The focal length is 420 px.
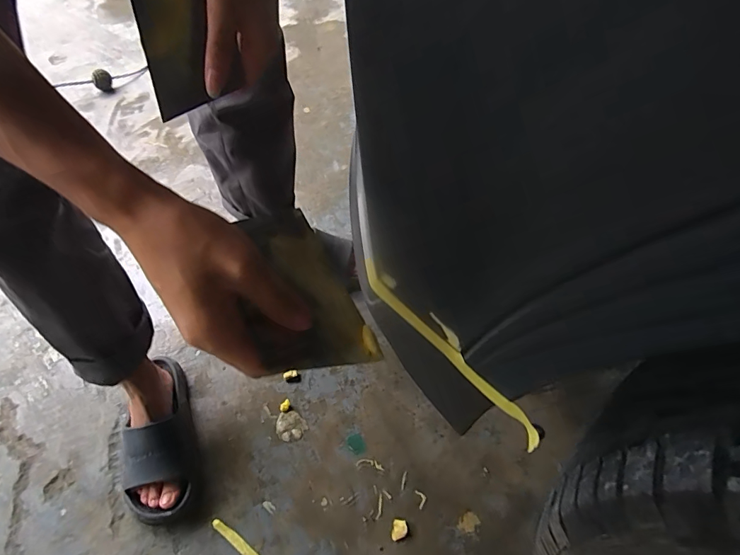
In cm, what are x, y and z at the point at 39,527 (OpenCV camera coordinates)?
(-50.4, 38.0, 57.7)

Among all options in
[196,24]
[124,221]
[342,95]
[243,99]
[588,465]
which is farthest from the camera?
[342,95]

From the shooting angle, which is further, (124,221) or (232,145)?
(232,145)

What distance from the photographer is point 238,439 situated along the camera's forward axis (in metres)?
0.669

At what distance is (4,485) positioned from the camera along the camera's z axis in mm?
611

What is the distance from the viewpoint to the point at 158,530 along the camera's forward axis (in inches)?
22.83

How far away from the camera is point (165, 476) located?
1.940ft

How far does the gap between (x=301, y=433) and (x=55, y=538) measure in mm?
393

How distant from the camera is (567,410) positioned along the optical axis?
0.698 m

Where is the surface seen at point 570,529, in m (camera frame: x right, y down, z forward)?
(0.144, 0.184, 0.312)

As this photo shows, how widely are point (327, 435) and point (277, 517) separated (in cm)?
14.3

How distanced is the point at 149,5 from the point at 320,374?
0.579 meters

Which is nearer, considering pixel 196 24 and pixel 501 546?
pixel 196 24

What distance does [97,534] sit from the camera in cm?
57.3

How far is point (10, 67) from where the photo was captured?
22.3 cm

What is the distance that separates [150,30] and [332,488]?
61.5 centimetres

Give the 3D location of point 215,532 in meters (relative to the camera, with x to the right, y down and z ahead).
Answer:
(-0.227, 0.373, 0.578)

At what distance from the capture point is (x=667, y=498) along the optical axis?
23.3cm

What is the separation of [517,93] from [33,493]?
2.777ft

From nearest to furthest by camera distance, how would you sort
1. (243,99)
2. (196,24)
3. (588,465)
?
(588,465)
(196,24)
(243,99)

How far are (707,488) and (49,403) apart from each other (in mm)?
903

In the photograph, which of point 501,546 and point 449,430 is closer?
point 501,546

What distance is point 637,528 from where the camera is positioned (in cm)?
25.1
